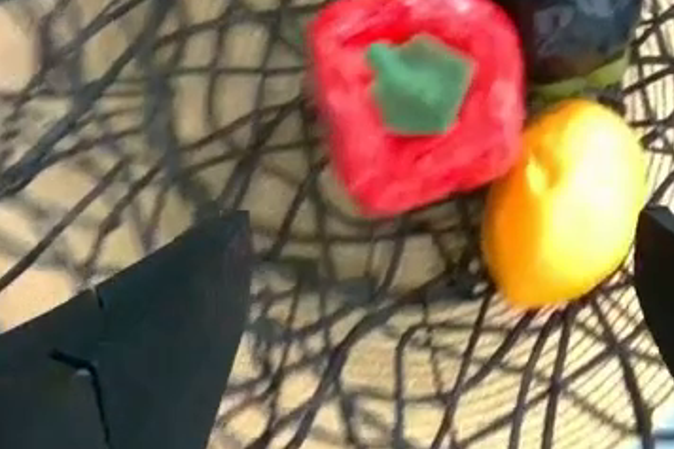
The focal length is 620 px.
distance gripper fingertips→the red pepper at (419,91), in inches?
Around 2.5 in to the red pepper at (419,91).
